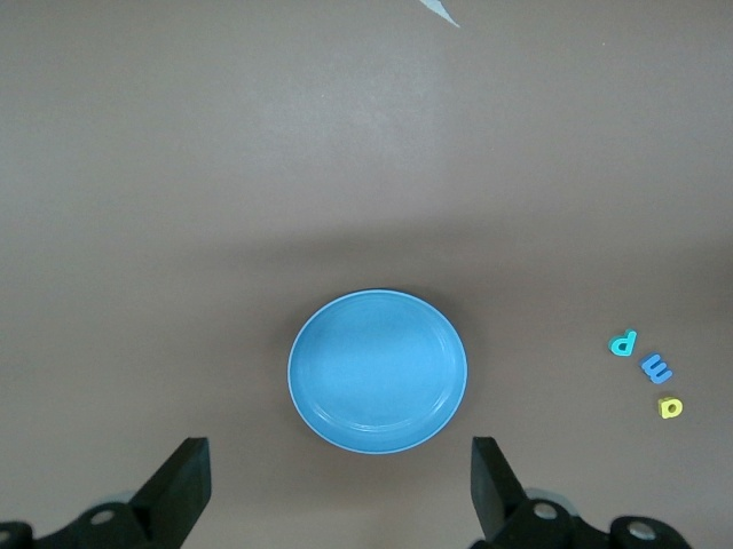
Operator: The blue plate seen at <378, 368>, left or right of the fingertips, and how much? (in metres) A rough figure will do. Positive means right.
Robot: +0.02
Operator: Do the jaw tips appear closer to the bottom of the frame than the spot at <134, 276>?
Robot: yes
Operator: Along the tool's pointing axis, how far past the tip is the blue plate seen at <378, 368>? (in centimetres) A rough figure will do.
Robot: 34
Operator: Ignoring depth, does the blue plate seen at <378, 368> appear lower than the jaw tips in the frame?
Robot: no
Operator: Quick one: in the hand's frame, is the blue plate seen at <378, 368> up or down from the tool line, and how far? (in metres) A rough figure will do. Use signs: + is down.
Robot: +0.07
